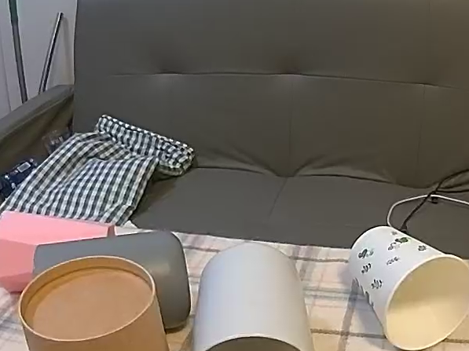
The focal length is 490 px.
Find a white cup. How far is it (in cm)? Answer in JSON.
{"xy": [421, 290], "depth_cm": 33.2}
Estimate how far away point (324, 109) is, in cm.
105.4
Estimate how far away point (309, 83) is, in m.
1.044
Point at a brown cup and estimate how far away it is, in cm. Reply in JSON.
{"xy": [89, 315], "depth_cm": 22.6}
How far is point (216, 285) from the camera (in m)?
0.287
